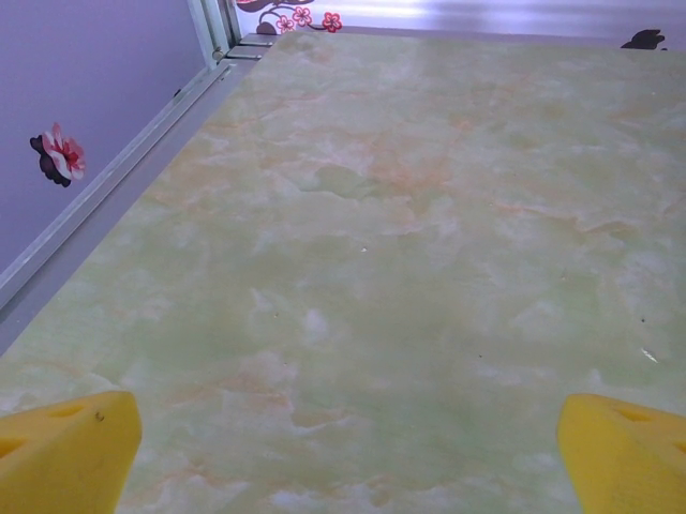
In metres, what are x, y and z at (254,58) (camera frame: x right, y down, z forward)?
(-0.087, -0.195, 0.412)

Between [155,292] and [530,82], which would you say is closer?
[155,292]

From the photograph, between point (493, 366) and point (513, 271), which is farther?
point (513, 271)

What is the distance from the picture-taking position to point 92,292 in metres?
0.206

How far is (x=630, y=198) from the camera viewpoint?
228mm

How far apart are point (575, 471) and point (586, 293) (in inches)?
4.80

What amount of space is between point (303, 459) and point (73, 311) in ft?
0.438

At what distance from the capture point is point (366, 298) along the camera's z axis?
0.641 ft

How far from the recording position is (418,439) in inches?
6.02

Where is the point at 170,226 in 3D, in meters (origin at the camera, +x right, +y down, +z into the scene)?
(-0.096, -0.017, 0.235)

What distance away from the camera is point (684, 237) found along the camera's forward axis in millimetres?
208

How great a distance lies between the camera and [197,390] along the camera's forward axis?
0.558ft

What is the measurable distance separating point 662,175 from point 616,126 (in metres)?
0.051

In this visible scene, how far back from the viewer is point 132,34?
13.84 inches

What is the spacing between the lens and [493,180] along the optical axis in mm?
244

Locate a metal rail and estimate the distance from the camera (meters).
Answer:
[97, 203], 0.281 meters

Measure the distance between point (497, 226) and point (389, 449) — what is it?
127 mm

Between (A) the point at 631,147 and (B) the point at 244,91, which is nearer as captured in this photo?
(A) the point at 631,147
